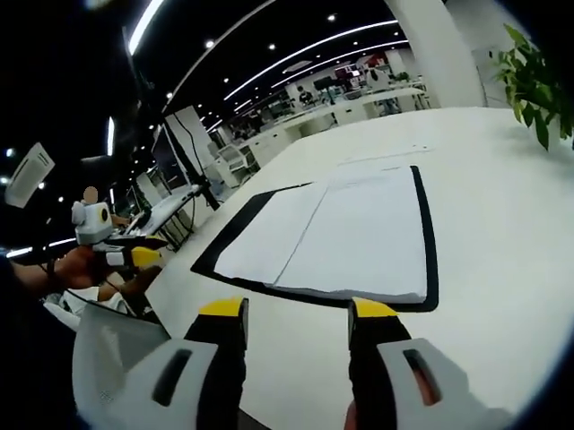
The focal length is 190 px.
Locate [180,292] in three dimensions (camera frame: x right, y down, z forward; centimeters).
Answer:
(-25.2, 16.3, 34.5)

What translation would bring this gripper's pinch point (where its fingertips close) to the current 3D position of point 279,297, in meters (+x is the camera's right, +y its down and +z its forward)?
(-0.024, 0.044, 0.114)

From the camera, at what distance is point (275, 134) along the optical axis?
2.591 meters

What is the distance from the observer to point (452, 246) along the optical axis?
0.171m

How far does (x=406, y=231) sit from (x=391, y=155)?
303 mm

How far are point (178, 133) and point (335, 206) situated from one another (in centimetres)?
479.9

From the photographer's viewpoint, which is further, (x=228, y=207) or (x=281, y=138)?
(x=281, y=138)

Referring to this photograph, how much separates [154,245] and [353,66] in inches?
215.60

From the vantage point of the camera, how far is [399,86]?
3296 millimetres

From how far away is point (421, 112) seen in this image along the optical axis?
682 millimetres

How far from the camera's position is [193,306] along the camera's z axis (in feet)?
0.955

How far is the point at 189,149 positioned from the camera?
3801mm

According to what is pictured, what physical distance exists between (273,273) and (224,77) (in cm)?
532.5

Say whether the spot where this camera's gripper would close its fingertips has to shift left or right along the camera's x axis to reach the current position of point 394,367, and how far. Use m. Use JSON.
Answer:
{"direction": "right", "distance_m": 0.031}

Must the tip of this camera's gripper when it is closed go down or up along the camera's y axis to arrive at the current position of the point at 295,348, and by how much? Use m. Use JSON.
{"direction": "down", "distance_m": 0.077}

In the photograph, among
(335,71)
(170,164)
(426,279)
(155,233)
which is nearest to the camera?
(426,279)

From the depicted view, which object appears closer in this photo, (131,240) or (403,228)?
(403,228)

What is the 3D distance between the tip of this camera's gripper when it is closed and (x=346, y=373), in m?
0.092

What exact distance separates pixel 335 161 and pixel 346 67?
499.8 cm

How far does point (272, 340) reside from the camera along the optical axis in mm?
188

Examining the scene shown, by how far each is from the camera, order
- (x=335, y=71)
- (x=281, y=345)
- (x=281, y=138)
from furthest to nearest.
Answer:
(x=335, y=71) → (x=281, y=138) → (x=281, y=345)

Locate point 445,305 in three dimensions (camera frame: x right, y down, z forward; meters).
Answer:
(0.151, 0.086, 0.129)

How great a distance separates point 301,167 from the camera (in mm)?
643

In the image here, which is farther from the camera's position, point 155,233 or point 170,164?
point 170,164

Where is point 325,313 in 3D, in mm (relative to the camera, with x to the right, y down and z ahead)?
(35, 106, 194)

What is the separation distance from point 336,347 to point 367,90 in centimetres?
476.5

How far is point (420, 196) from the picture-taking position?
0.265 metres
